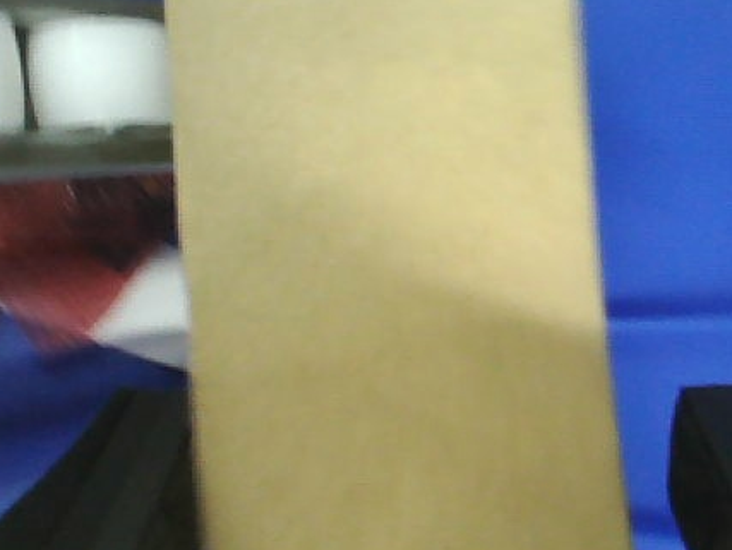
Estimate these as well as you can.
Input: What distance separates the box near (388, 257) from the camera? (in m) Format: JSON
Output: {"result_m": 0.104}
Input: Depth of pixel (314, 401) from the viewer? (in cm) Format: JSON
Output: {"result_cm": 10.5}
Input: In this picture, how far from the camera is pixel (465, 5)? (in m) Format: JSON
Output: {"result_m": 0.104}
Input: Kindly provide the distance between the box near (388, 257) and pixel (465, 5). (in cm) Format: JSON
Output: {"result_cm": 3.3}
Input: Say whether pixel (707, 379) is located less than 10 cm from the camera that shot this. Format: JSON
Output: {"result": false}
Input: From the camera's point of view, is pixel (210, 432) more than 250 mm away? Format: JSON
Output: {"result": false}
